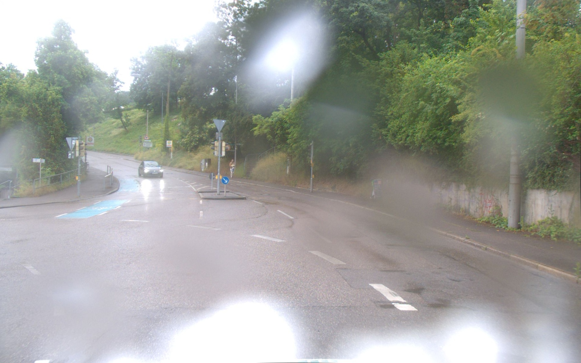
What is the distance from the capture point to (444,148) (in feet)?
62.7

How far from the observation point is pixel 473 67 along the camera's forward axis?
1784cm

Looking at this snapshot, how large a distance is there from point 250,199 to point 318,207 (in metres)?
5.44

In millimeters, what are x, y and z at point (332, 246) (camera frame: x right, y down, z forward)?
(846, 1476, 11137)

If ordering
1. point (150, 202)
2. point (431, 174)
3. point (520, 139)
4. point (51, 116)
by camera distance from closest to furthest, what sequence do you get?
point (520, 139)
point (431, 174)
point (150, 202)
point (51, 116)

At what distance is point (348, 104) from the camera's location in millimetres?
24716

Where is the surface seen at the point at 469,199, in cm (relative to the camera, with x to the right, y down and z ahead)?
(639, 74, 1790)

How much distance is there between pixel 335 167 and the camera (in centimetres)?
3279

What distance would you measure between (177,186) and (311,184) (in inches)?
396

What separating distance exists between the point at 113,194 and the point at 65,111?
9331 mm

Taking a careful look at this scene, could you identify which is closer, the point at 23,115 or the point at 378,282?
the point at 378,282

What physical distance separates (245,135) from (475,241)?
4617 cm

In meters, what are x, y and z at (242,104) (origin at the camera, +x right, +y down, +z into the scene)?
(-5.48, -7.33, 50.81)

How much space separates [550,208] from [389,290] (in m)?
8.24

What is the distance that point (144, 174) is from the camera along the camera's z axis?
4566 cm

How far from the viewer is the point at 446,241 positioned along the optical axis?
40.2 feet

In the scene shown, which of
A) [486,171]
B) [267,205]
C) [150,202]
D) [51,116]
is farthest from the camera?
[51,116]

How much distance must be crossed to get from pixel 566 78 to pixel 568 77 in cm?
38

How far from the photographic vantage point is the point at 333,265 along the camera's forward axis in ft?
29.1

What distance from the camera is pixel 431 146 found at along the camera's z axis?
60.9 feet

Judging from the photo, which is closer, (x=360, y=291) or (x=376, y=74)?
(x=360, y=291)

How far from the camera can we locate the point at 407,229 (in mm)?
14446

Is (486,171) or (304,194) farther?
(304,194)
